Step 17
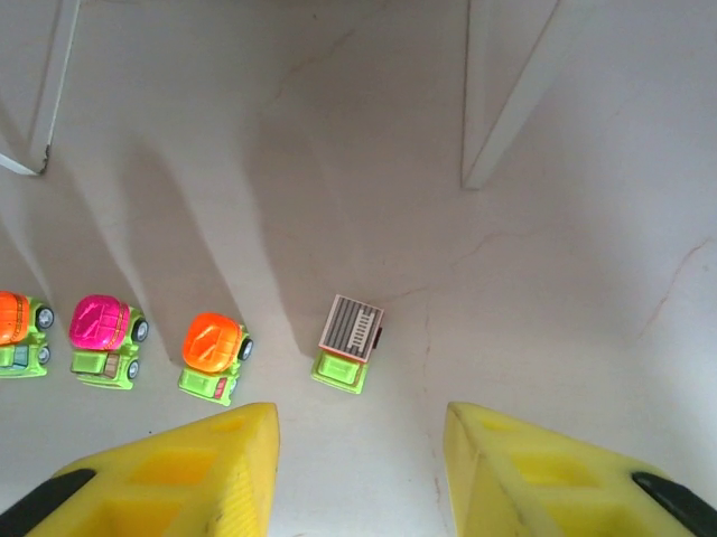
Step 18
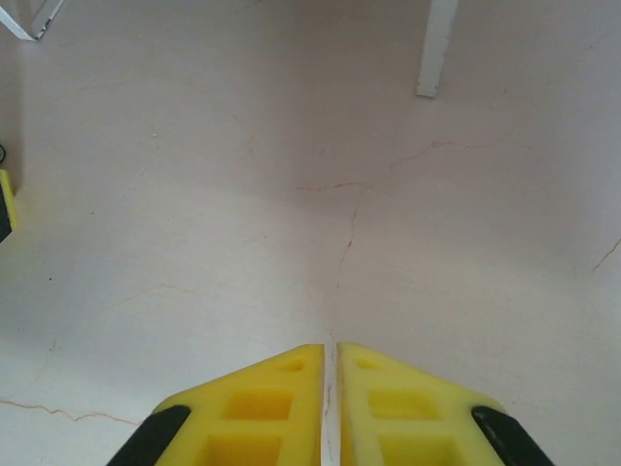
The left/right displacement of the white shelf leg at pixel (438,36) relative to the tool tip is 0.052 meters to the right.
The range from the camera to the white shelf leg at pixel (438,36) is 0.193 meters.
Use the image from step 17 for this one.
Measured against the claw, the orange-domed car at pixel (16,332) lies left.
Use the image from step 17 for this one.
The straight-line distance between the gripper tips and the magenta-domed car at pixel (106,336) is 0.192 meters.
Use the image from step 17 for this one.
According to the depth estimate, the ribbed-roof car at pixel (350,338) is 0.222 meters from the camera.
